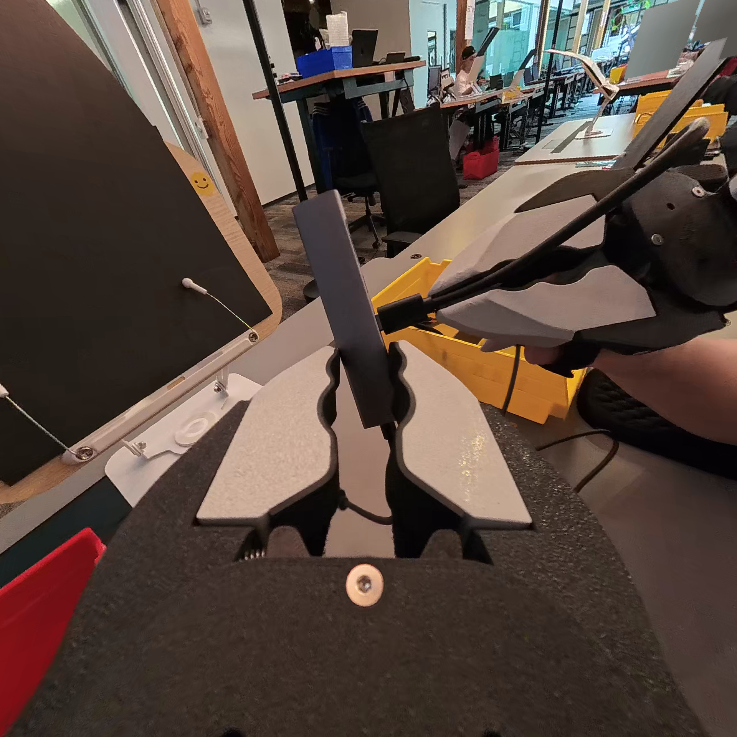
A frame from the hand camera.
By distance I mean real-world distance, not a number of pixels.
From the point at [578, 130] to the point at [326, 136] it is 188 cm.
The point at [281, 128] sits 164 cm from the camera.
The depth at the point at [615, 508] is 30 cm.
The depth at the point at [326, 136] is 264 cm.
The z-distance from the camera to the point at [578, 130] is 189 cm.
Between the point at [369, 450] and the point at [680, 278], the one that comes first in depth is the point at [680, 278].
The camera's distance to the point at [285, 296] comes out to 240 cm.
